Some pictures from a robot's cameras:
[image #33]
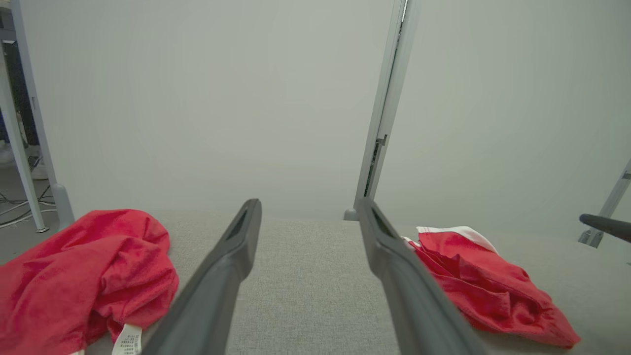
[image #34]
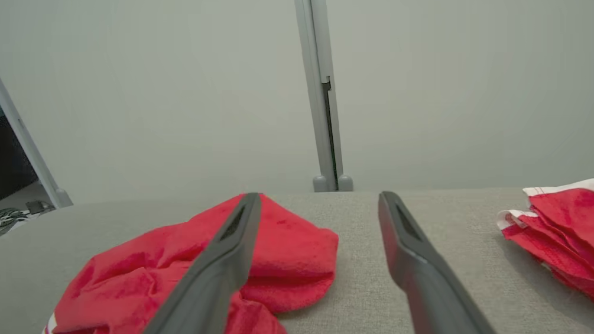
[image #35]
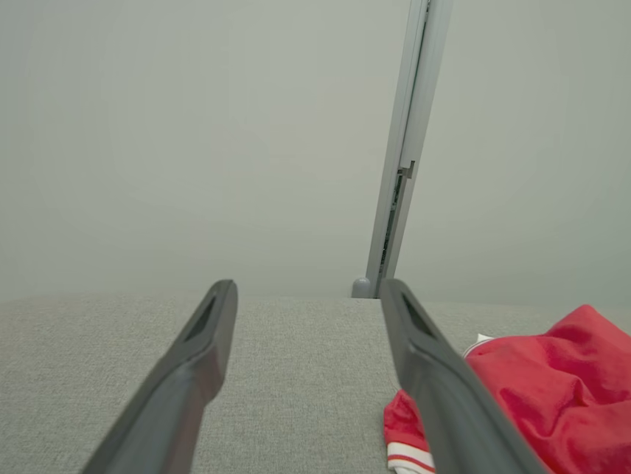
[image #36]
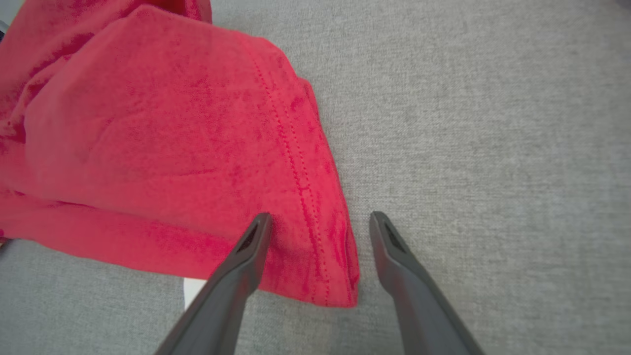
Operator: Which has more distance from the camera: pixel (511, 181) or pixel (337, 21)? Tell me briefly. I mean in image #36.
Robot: Of pixel (337, 21) and pixel (511, 181), the more remote from the camera is pixel (337, 21).
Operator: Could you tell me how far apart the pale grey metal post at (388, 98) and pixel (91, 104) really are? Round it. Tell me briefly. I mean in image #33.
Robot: Measured point to point, the pale grey metal post at (388, 98) and pixel (91, 104) are 85cm apart.
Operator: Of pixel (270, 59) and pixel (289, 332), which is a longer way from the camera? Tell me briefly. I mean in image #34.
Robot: Of pixel (270, 59) and pixel (289, 332), the more remote from the camera is pixel (270, 59).
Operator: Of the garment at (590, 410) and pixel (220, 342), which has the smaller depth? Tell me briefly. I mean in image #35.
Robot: Checking the garment at (590, 410) against pixel (220, 342), the one with less depth is pixel (220, 342).
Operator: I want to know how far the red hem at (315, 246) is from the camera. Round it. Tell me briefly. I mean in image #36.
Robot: The range from the camera to the red hem at (315, 246) is 10cm.
